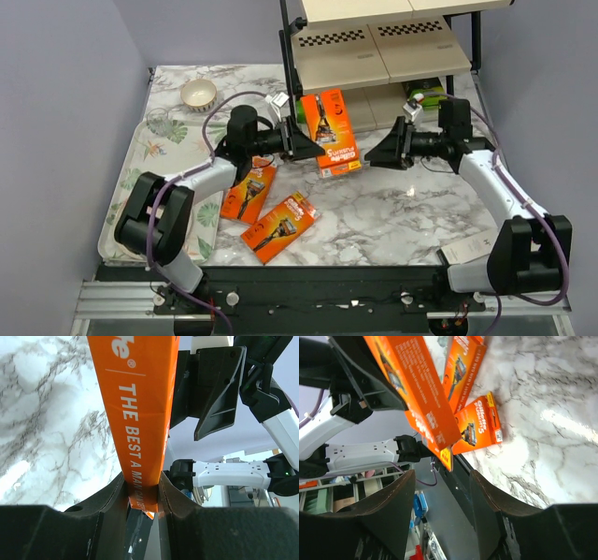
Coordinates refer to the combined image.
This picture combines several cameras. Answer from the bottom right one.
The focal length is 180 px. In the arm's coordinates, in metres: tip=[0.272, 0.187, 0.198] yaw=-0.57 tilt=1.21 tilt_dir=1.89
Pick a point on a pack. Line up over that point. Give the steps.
Pack: at (416, 388)
Spot straight below the gripper: (579, 447)
Offset right in the image ~ -0.003 m
Offset up in the image ~ 0.066 m
Image right, in the arm's axes = (cos(yaw), sin(yaw)) = (cos(-0.57), sin(-0.57)) = (0.842, -0.540)
Image up, in the arm's axes = (-sin(yaw), cos(yaw)) = (0.540, 0.842)
Move = offset right * image right + offset up * image up = -0.003 * (0.842, -0.540) + 0.066 * (0.540, 0.842) = (0.033, 0.057) m
Goal = tip + move = (0.272, 0.187) + (0.033, 0.057) = (0.305, 0.244) m
Length of the move = sqrt(0.033**2 + 0.057**2) = 0.066 m
Lined up before moving (within 0.02 m)? 0.066 >= 0.02, so no
